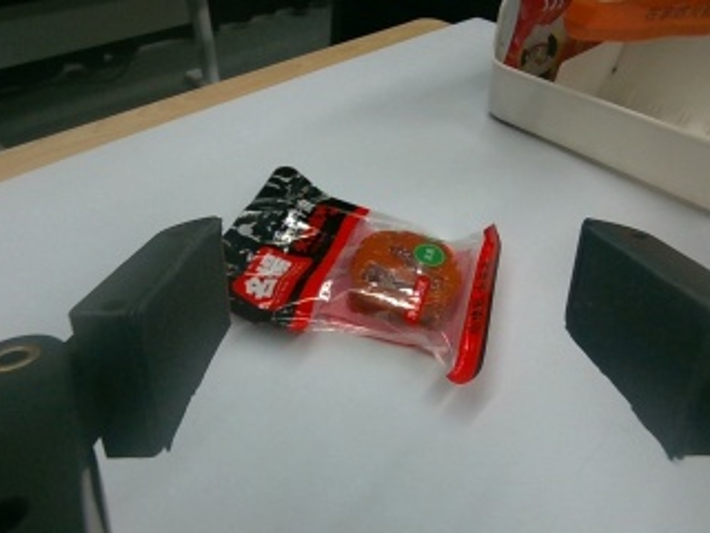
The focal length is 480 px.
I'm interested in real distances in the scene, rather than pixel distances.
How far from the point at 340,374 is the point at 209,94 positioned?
1.128 feet

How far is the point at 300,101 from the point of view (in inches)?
16.75

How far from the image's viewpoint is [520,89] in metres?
0.378

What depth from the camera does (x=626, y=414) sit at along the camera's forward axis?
0.722 feet

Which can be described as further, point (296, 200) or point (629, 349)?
point (296, 200)

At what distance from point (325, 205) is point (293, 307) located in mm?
89

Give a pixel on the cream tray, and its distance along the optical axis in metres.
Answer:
(677, 105), 0.420 metres

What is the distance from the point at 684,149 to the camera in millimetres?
316

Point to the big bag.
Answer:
[653,18]

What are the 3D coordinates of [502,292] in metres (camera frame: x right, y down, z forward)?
(0.085, 0.015, 0.273)

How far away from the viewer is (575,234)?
0.312m

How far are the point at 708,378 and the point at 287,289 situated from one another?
200 mm

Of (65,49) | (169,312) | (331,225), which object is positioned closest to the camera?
(169,312)

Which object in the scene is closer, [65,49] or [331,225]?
[331,225]

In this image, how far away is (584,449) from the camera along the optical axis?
0.678ft

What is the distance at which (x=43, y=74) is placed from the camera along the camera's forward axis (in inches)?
68.99

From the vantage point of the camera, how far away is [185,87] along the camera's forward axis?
1.832m

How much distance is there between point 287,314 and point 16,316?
137 mm

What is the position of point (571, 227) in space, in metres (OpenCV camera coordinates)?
(0.145, -0.026, 0.317)

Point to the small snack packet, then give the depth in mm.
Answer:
(367,272), 251 mm
